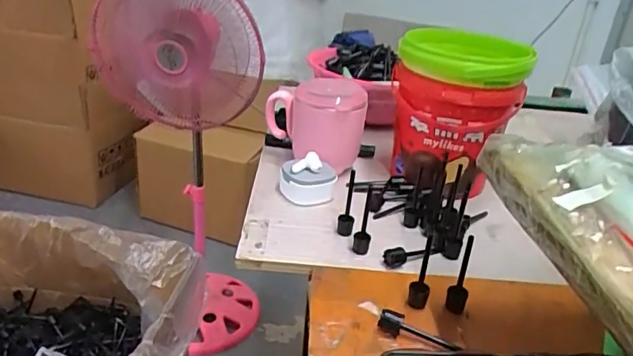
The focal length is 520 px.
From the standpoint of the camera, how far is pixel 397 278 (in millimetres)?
416

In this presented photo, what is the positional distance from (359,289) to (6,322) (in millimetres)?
827

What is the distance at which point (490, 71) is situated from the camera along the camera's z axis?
471 mm

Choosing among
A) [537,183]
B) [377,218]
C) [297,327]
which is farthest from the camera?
[297,327]

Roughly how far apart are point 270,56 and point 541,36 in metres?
0.783

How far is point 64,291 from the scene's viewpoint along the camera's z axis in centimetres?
97.1

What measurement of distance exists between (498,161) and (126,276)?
2.219ft

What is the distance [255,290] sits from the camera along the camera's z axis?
1.522m

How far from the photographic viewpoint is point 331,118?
0.555 m

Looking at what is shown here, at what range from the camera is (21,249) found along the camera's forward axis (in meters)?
0.941

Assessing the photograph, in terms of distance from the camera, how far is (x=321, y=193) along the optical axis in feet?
1.687

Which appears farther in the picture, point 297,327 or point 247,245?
point 297,327

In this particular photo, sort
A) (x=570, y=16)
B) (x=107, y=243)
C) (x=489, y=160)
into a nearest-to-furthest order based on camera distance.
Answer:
(x=489, y=160) → (x=107, y=243) → (x=570, y=16)

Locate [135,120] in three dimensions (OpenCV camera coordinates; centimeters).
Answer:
(-56.1, -17.9, 160.1)

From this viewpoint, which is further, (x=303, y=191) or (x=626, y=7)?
(x=626, y=7)

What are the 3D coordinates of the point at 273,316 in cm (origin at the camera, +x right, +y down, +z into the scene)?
(-12.5, 39.9, 148.6)

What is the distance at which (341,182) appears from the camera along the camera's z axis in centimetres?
54.3

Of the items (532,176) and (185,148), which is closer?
(532,176)

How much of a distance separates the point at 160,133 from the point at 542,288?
1.338 metres

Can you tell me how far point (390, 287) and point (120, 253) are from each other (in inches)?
23.24

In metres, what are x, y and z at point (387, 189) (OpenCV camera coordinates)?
(0.074, 0.012, 0.541)

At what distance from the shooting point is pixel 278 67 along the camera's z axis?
4.998 feet

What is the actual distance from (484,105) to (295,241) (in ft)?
0.727
